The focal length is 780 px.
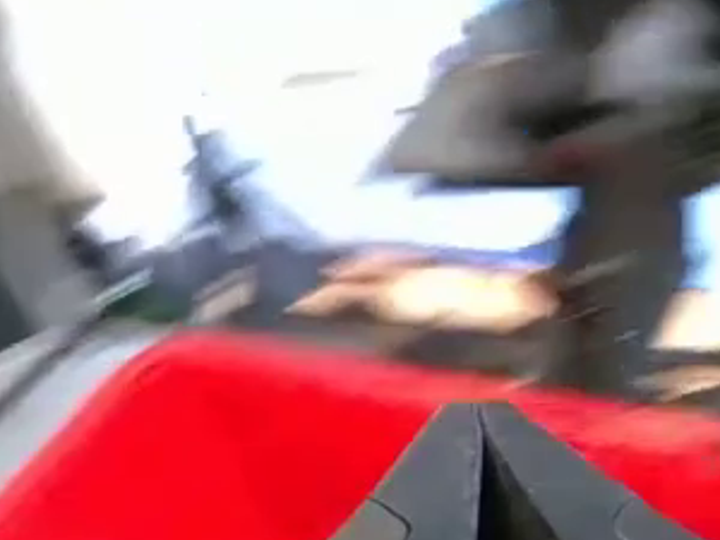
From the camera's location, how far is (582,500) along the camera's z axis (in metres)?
0.072

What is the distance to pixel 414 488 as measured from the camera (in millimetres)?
76

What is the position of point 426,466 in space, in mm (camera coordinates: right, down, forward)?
(7, 21, 81)

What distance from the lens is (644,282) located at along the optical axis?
673 millimetres

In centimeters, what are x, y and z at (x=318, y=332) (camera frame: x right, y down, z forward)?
(-4.6, 7.1, 88.5)

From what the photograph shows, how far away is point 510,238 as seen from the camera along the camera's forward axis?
0.958 meters

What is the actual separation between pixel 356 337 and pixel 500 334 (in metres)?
0.159

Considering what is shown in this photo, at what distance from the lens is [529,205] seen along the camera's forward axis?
3.317 feet

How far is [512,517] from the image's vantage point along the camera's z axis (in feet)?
0.263

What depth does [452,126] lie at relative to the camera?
1.124 meters

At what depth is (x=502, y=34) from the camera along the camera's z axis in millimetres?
1361

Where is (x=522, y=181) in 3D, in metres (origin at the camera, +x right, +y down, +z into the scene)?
(0.209, -0.113, 0.993)

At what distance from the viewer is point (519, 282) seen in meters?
0.875
